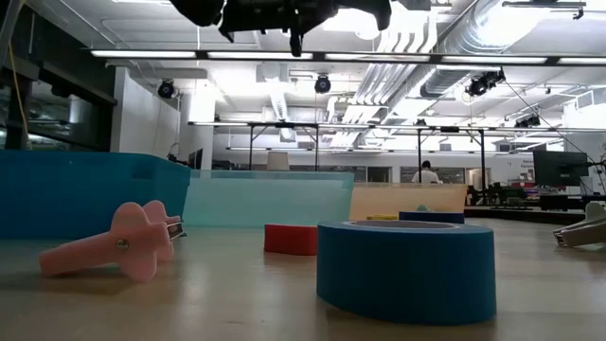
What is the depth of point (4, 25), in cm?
40.3
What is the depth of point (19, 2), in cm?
42.8
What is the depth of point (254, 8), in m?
0.56
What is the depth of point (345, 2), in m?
0.54
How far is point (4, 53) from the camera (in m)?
0.42
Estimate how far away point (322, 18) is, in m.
0.57
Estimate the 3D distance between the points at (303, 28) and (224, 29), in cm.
14.7
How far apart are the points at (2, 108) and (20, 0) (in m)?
0.15
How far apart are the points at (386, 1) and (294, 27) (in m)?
0.17
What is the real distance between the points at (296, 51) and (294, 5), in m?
0.09
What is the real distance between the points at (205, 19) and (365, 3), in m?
0.29
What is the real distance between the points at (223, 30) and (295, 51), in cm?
14.4
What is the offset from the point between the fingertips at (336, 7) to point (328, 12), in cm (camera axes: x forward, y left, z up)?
0.3, 1.5, -0.9
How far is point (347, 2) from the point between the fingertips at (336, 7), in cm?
3.8
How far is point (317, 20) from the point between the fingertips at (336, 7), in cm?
4.1
